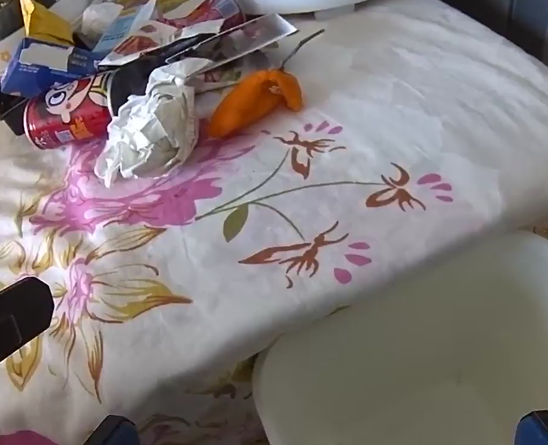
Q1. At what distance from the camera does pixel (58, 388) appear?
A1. Maybe 22.4 centimeters.

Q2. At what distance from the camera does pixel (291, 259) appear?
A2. Maybe 23.0 centimeters.

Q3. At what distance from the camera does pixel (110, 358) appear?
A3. Maybe 21.5 centimeters.

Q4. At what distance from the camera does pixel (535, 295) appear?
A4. Maybe 28.3 centimeters.

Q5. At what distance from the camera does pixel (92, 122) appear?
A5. Maybe 31.5 centimeters.

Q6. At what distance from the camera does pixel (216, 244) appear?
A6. Maybe 24.8 centimeters.

